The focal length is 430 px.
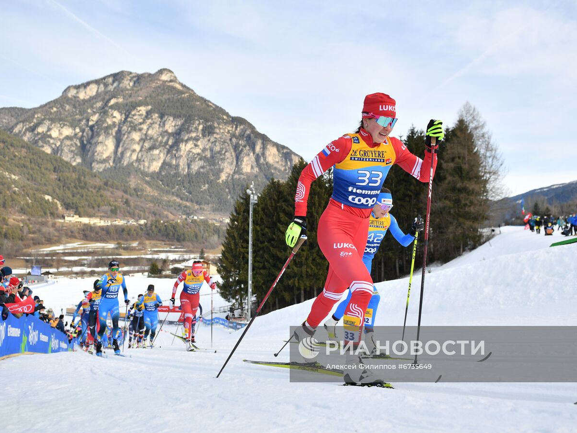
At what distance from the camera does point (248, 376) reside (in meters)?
4.04

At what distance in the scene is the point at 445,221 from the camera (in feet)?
103

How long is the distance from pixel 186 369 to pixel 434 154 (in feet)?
12.1

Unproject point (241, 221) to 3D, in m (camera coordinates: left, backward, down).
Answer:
(3.60, -33.26, 0.35)

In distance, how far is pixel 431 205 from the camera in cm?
3356

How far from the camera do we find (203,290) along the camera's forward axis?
6069 centimetres

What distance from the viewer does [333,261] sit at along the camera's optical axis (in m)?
4.18

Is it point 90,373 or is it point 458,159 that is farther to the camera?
point 458,159

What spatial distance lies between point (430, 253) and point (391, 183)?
620 cm

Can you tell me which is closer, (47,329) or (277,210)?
(47,329)

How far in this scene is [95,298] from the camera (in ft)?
33.8

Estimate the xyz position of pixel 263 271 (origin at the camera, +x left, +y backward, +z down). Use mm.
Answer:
(1758, -30396, 3856)

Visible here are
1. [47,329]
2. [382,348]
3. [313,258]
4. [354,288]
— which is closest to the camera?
[354,288]

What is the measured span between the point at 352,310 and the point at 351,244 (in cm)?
66

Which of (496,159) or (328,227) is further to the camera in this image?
(496,159)

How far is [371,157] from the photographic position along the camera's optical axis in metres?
4.31

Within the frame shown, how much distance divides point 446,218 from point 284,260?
12120mm

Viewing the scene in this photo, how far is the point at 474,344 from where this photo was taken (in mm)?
6238

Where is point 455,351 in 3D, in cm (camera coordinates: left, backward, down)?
(-206, -530, 167)

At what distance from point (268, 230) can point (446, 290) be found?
1868 centimetres

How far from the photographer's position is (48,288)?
59.4 meters

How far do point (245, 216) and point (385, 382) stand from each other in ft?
97.9

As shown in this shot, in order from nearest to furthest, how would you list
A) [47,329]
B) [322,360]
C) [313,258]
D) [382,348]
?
[322,360]
[382,348]
[47,329]
[313,258]
